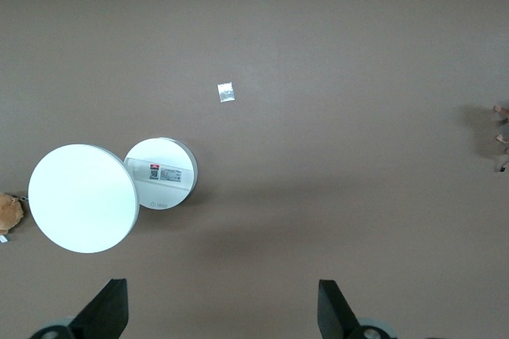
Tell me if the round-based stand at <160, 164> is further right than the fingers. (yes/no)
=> no
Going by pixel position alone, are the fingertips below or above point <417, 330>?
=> above
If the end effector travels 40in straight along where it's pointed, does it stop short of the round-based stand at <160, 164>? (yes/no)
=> no
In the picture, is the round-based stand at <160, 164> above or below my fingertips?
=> above
